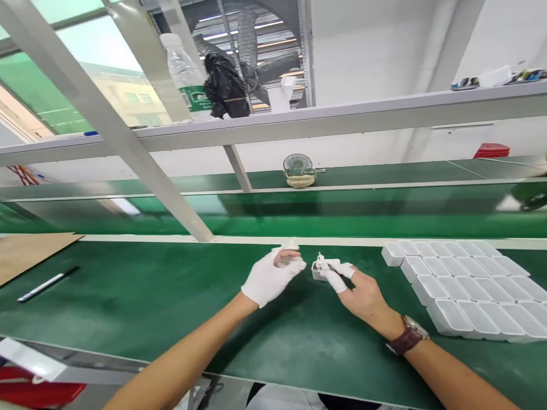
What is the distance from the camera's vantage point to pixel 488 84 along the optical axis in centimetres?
28.5

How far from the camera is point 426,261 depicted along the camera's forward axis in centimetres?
37.2

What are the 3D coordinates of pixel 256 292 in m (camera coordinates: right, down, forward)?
(-0.027, 0.196, 0.304)

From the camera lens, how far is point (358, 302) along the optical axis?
0.909ft

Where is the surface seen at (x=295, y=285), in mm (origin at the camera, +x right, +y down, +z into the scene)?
(54, 259, 427)

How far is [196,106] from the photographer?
409mm

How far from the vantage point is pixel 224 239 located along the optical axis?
63.1 centimetres

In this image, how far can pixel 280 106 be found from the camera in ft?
1.288

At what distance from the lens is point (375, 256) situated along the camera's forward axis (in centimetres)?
46.8

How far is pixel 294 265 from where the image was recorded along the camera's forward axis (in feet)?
1.018

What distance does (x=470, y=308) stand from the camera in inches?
10.77
